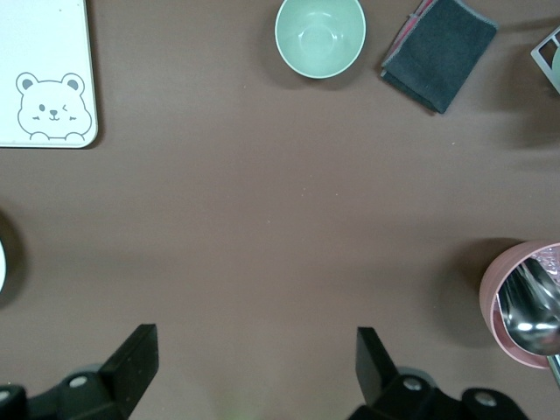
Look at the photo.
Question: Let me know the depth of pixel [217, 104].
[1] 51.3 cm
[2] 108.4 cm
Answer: [1]

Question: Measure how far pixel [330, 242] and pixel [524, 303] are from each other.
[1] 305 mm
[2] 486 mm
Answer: [1]

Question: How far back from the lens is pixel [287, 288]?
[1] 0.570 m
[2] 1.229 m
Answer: [1]

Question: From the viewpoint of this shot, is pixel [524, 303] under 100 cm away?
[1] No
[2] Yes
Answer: [2]

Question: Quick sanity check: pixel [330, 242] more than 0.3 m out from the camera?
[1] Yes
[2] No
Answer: [1]

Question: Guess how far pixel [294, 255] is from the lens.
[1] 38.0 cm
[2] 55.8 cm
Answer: [2]

